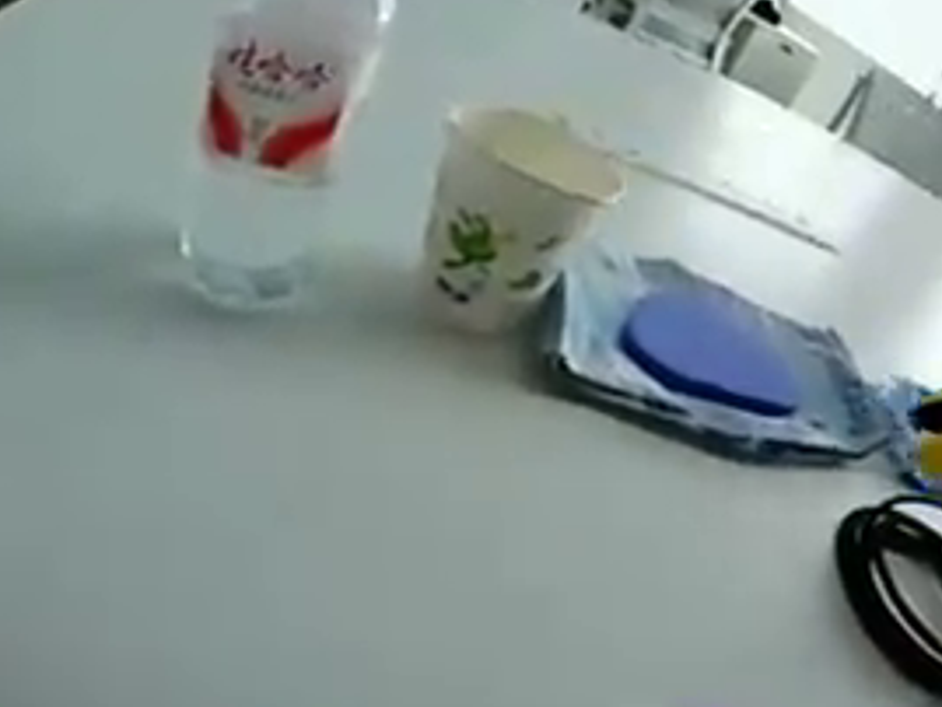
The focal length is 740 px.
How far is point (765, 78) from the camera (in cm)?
313.6
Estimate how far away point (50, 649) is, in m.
0.150
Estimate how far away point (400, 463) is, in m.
0.244
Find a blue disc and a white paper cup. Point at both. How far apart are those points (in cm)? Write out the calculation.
Blue disc: pixel (684, 337), depth: about 36.2 cm
White paper cup: pixel (527, 187), depth: about 25.9 cm
Difference in the image plane: about 9.0 cm
Depth difference = 36.2 - 25.9 = 10.3 cm
Distance = sqrt(difference in the image plane^2 + depth difference^2) = sqrt(9.0^2 + 10.3^2) = 13.7 cm
